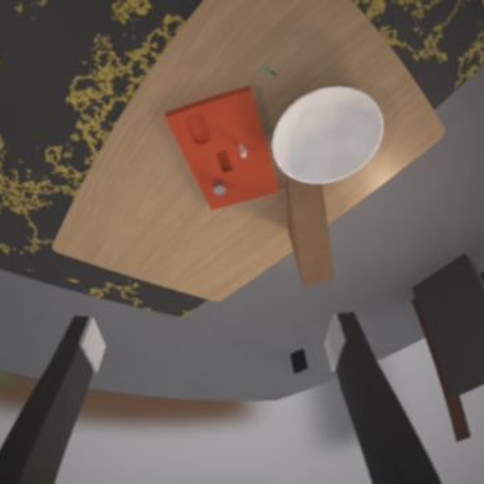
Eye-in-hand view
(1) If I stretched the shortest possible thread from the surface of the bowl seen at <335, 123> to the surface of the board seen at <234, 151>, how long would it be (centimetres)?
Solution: 1.7
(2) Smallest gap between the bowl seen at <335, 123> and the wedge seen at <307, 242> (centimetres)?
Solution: 3.2
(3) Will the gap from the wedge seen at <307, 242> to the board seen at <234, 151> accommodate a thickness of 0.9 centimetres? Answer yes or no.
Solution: yes
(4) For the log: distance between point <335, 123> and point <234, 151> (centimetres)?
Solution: 14.3
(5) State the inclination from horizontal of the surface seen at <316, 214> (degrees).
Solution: 43
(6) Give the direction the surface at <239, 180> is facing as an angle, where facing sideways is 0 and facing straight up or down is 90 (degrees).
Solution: 90
